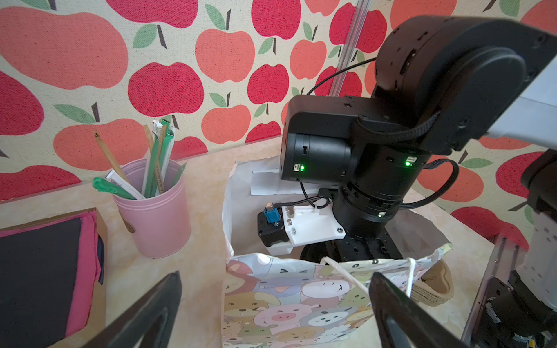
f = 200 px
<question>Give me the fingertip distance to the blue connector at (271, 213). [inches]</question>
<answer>4.6</answer>
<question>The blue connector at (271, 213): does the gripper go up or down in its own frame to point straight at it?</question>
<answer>down</answer>
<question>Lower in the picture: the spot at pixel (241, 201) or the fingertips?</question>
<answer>the fingertips</answer>
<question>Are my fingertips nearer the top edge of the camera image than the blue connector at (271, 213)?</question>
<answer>no</answer>
